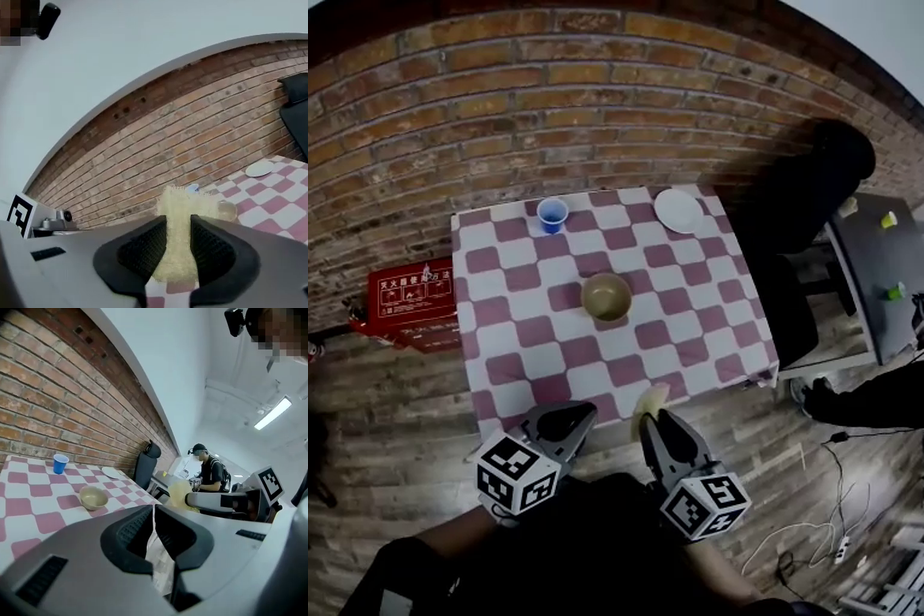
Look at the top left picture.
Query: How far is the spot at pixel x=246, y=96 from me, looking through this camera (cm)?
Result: It's roughly 53.2cm from the lens.
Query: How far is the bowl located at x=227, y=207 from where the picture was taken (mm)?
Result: It's roughly 364mm from the lens.
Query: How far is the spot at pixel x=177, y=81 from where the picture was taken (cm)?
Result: Approximately 62.9cm.
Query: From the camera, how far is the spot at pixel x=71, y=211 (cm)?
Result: About 102.6cm.
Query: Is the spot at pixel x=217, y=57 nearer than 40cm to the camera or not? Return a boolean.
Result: false
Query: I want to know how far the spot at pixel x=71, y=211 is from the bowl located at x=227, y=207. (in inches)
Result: Best guess: 52.1in.
